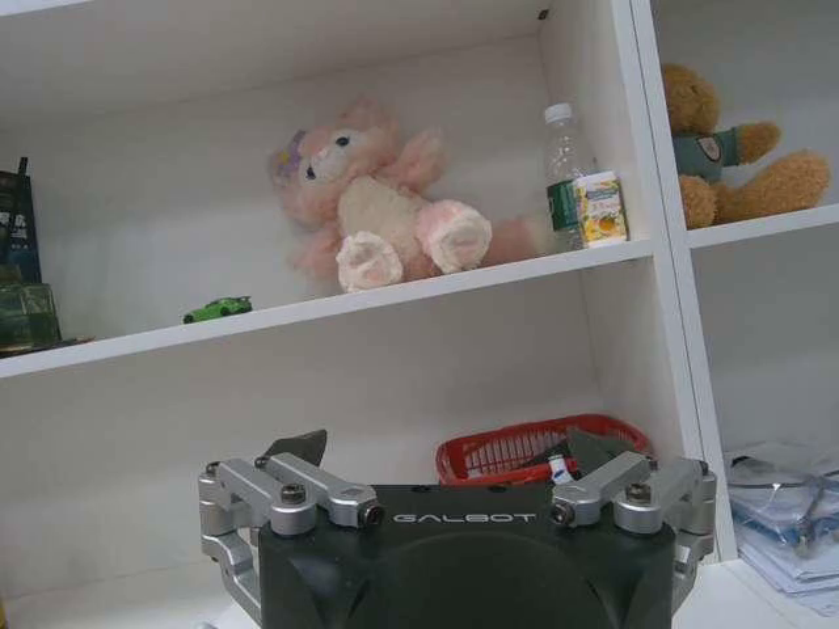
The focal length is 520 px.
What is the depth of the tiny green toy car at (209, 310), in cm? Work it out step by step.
Actual span ≈ 7.8 cm
Opposite edges: (185, 315), (249, 302)
Span in the image = √((249 − 185)² + (315 − 302)²) = 65 px
Depth = focal length × actual span ÷ span in the image = 520 × 7.8 ÷ 65 = 62.4 cm
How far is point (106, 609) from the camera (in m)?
0.68
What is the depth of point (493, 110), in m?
0.74
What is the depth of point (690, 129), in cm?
65.1
